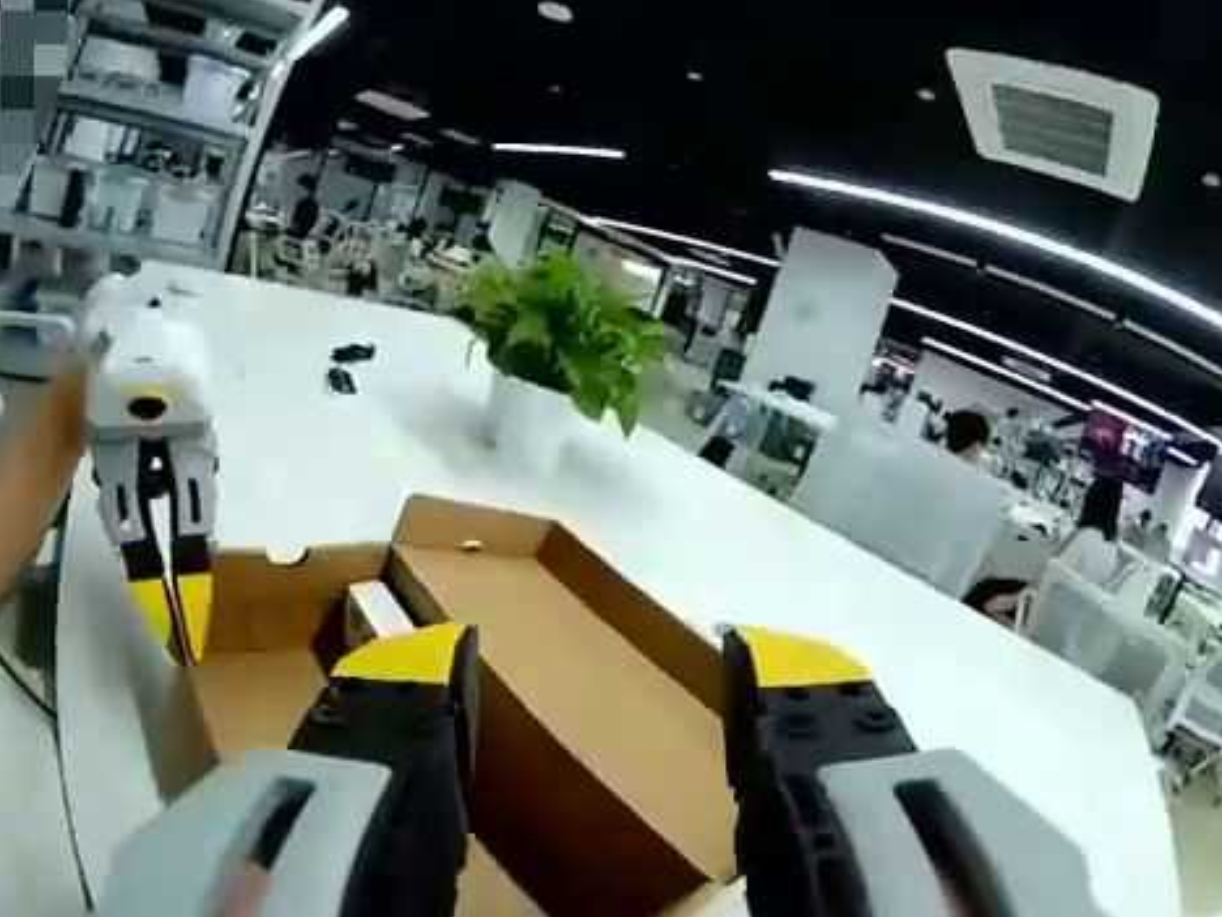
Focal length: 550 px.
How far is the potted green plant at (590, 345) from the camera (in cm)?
84.9
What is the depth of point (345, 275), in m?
5.004
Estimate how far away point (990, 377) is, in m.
4.177
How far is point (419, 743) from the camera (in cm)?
6.6
